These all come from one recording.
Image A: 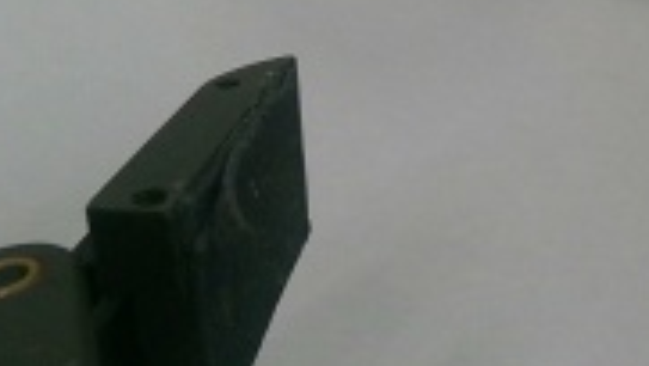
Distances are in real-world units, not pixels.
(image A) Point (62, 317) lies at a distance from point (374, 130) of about 6.2 inches.
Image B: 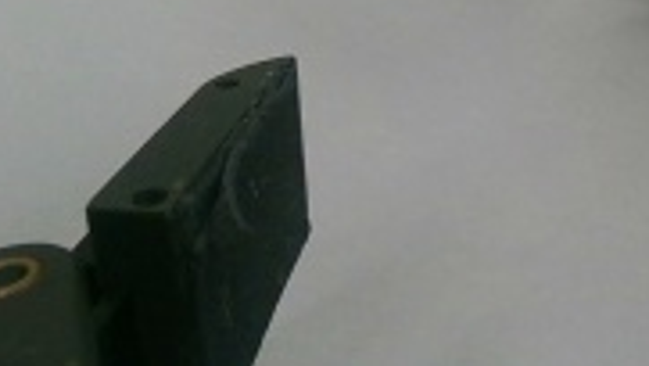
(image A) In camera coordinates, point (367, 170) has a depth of 8.2 inches.
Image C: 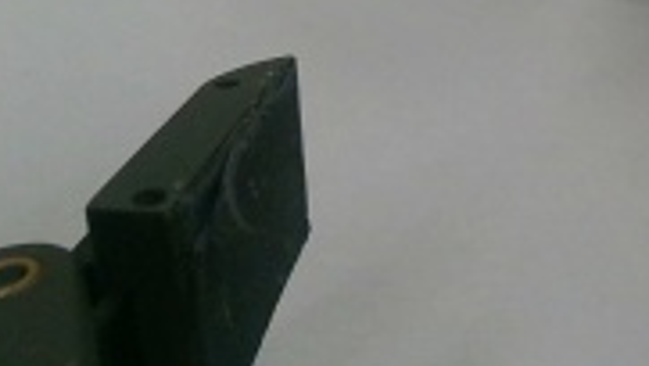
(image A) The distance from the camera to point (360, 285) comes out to 7.4 inches.
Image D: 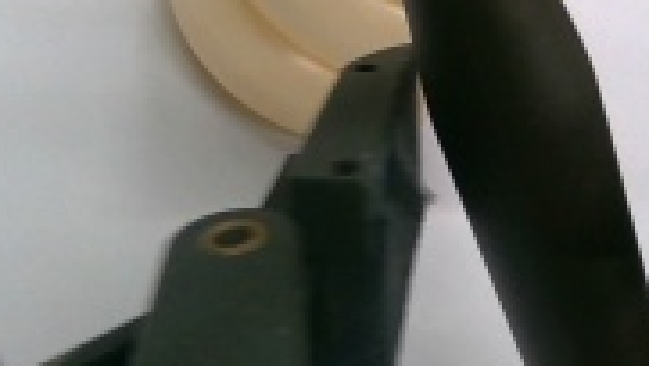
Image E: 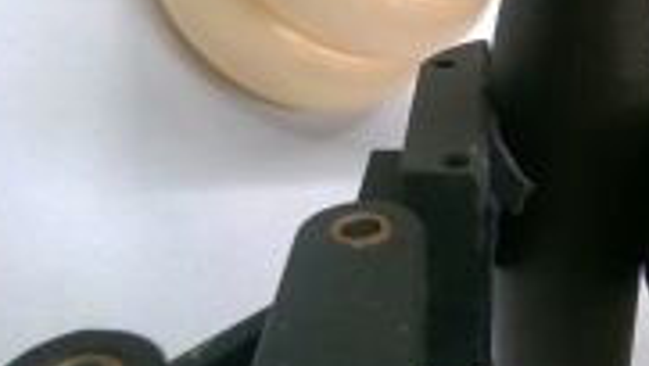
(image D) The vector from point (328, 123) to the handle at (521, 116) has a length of 0.8 inches.
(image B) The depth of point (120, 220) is 2.9 inches.
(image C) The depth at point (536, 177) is 8.5 inches.
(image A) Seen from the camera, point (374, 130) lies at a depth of 8.6 inches.
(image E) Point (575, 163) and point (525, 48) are 0.6 inches apart.
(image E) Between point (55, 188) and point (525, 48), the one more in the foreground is point (525, 48).
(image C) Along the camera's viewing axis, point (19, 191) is 7.4 inches out.
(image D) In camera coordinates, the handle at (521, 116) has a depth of 3.3 inches.
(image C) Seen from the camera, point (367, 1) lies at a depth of 9.8 inches.
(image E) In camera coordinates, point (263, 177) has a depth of 9.4 inches.
